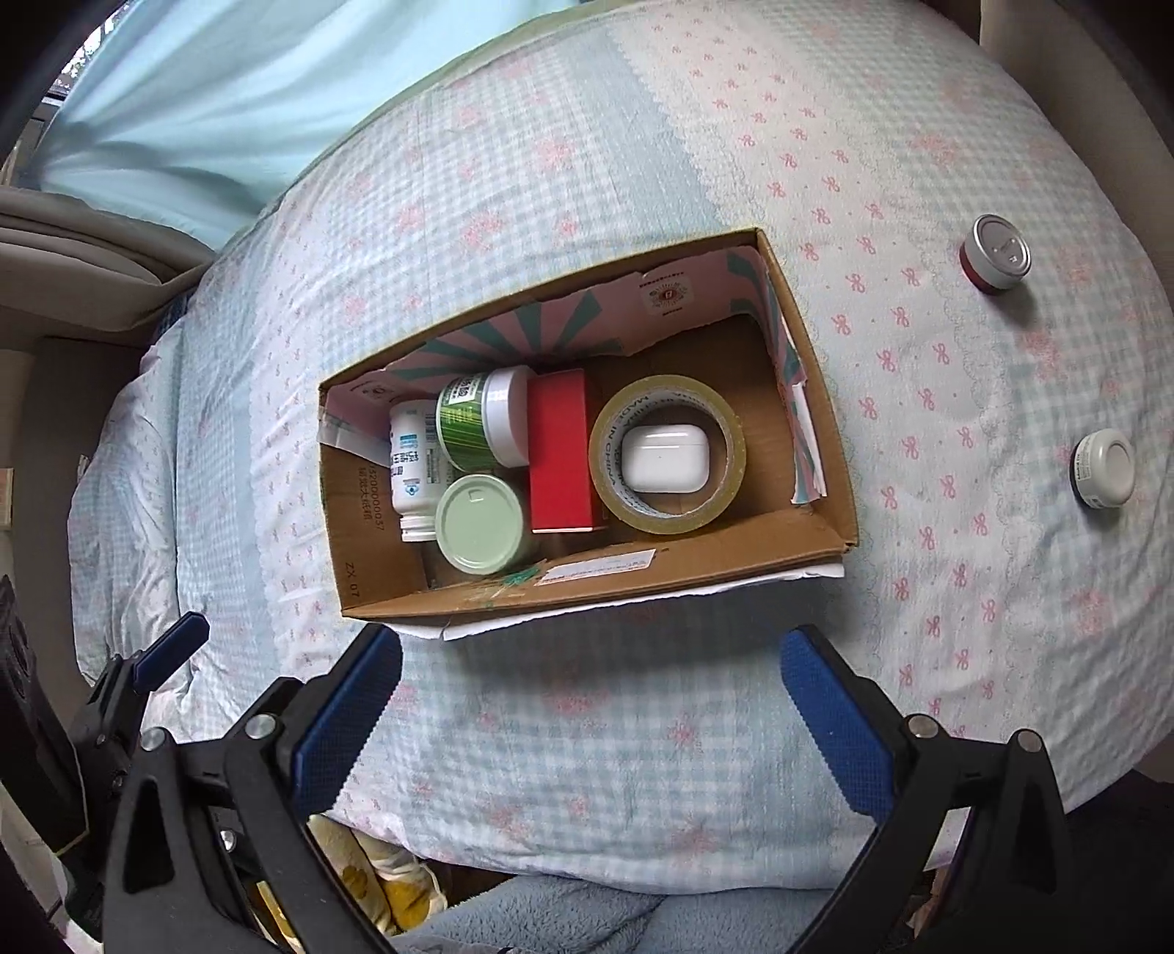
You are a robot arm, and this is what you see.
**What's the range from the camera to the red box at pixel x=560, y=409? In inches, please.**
Around 11.1 in.

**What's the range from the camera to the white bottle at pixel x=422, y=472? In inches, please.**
Around 12.2 in.

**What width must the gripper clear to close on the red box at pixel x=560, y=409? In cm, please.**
Around 3.9 cm.

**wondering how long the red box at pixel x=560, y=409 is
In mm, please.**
Around 102 mm.

